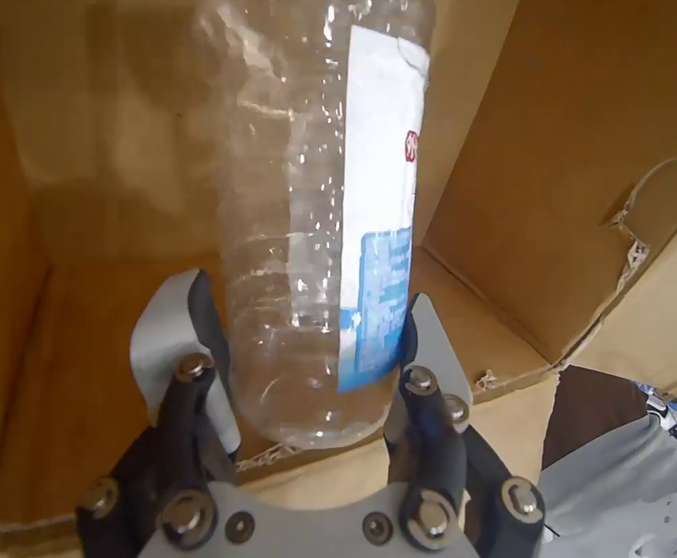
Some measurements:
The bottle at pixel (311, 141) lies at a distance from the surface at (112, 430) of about 129 mm.
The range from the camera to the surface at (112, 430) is 114 mm.
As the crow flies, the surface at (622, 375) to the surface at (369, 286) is 240 mm.
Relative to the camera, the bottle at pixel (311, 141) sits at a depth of 80 mm.
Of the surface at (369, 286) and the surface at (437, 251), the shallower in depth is the surface at (369, 286).
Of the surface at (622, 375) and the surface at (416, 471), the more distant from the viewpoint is the surface at (622, 375).
